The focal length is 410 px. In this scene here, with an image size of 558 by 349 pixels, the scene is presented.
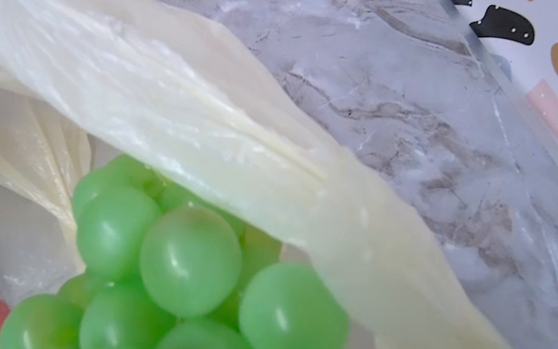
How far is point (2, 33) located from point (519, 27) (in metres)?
0.399

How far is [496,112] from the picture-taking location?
348 millimetres

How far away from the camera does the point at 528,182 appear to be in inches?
12.84

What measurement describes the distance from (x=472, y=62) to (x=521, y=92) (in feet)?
0.136

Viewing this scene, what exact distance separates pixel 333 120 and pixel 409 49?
10.2 centimetres

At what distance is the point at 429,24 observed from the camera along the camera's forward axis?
1.216 feet

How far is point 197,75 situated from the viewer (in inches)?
3.40

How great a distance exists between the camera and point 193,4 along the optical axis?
0.299 metres

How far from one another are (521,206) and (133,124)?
300 mm

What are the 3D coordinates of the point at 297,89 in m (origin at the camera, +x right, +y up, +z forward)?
(0.009, 0.054, 0.294)

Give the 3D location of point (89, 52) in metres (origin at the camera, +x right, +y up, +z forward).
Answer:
(-0.043, 0.025, 0.087)

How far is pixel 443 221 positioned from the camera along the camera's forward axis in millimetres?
285

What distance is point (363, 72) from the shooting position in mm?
323

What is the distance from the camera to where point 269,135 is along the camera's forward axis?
0.085 metres

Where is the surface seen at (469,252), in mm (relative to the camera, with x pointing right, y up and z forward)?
(115, -47, 281)

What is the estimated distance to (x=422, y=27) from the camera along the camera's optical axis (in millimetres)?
367

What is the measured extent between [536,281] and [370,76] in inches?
6.41
